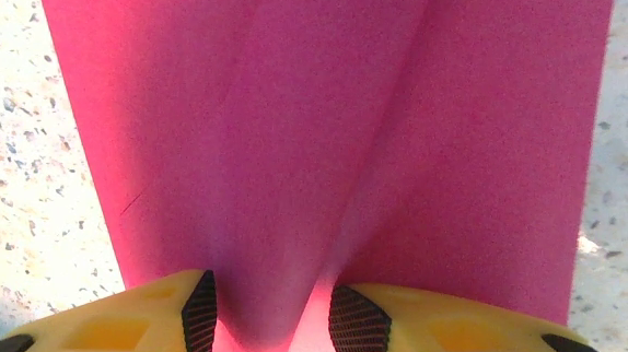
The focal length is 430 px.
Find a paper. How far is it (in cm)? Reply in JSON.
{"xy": [335, 84], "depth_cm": 7.2}
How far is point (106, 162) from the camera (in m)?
0.094
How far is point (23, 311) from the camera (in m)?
0.126
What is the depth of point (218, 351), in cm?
10.2
